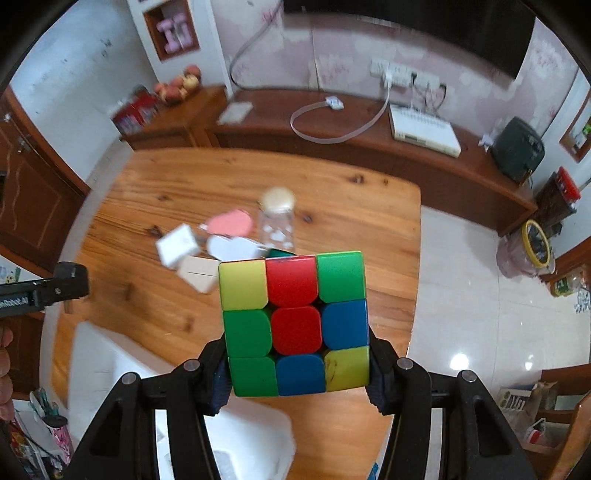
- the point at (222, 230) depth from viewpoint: 297 mm
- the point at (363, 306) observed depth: 86 mm
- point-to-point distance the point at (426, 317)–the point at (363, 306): 955 mm
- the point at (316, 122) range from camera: 804 mm
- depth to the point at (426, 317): 852 mm
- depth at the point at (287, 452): 144 mm
